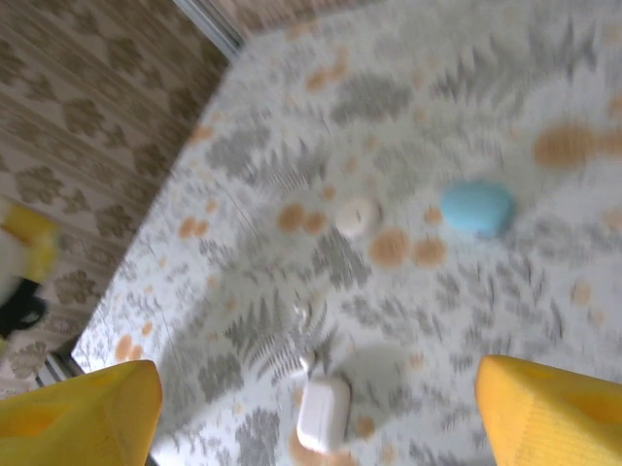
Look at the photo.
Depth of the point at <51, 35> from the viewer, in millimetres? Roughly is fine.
620 mm.

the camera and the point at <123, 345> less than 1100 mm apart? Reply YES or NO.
YES.

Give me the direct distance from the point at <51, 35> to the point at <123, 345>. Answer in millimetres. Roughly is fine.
520 mm.

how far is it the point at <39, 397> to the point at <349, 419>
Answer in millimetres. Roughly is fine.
295 mm.

